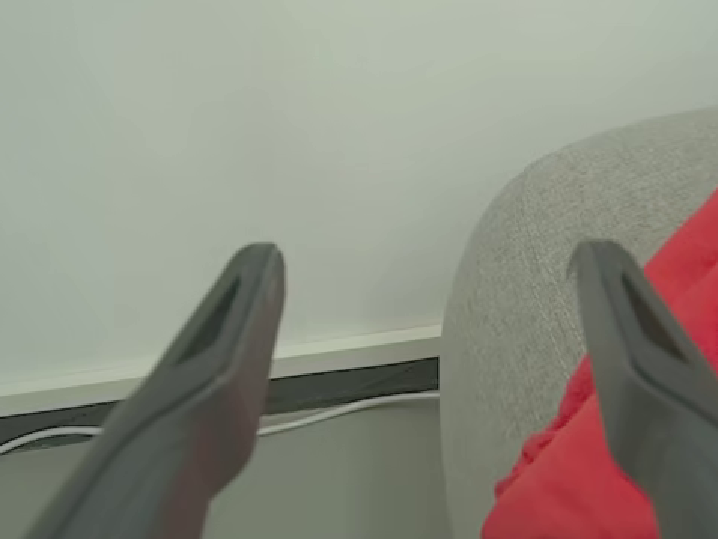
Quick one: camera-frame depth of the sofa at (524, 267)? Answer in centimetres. around 27.0 cm
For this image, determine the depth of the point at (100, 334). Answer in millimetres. around 562 mm
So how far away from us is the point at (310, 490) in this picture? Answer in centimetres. around 54.5 cm
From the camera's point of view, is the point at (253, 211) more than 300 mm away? yes
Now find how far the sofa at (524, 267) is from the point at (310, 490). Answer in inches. around 13.0 in
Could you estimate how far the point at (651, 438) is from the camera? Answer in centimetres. around 8.5 cm
